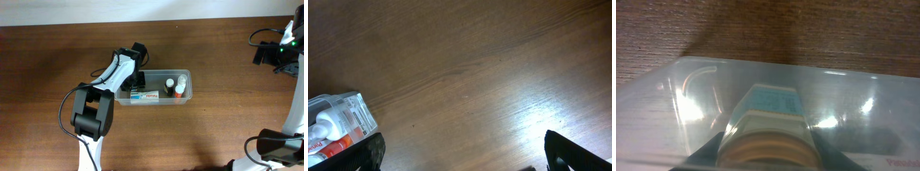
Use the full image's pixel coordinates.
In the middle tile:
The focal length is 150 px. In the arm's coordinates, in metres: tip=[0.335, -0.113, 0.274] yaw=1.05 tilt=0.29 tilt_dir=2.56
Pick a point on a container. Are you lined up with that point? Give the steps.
Container: at (353, 111)
Spot straight below the gripper: (457, 82)
Error right in the image ≈ -0.220 m
Error up in the image ≈ -0.057 m
Image right, in the arm's axes = (cos(yaw), sin(yaw)) = (cos(1.05), sin(1.05)) = (0.498, 0.867)
Image up, in the arm's axes = (-sin(yaw), cos(yaw)) = (-0.867, 0.498)
Move = error right × image right + error up × image up = -0.220 × (0.498, 0.867) + (-0.057) × (-0.867, 0.498) = (-0.060, -0.219) m
New position = tip + move = (0.335, -0.113) + (-0.060, -0.219) = (0.275, -0.332) m
Length of the move = √((-0.060)² + (-0.219)²) = 0.227 m
Lined up (within 0.02 m)? 0.227 ≥ 0.02, so no
